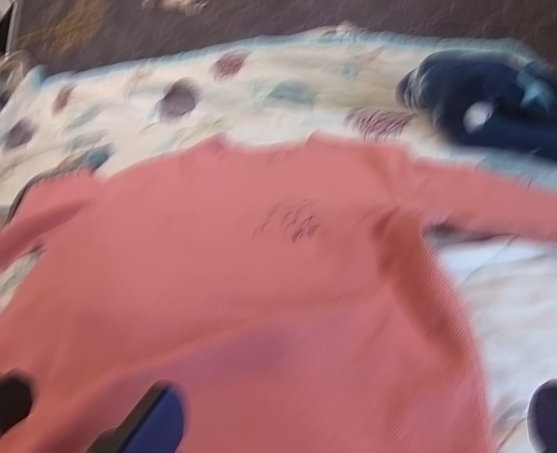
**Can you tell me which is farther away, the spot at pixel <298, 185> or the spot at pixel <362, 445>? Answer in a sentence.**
Comparing how far the spot at pixel <298, 185> and the spot at pixel <362, 445> are from the camera, the farther is the spot at pixel <298, 185>.

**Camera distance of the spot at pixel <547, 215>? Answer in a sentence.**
The spot at pixel <547, 215> lies at roughly 29.6 cm from the camera.

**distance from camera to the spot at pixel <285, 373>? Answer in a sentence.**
Relative to the camera, the spot at pixel <285, 373> sits at a depth of 21.0 cm.

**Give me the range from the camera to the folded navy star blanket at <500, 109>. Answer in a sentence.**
Looking through the camera, the folded navy star blanket at <500, 109> is about 41.4 cm away.

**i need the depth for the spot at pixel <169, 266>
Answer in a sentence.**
In this image, the depth of the spot at pixel <169, 266> is roughly 31.0 cm.

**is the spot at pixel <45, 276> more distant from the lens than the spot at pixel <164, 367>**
yes

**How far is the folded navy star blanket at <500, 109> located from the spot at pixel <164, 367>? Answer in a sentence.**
The 3D distance between the folded navy star blanket at <500, 109> and the spot at pixel <164, 367> comes to 42.6 cm.

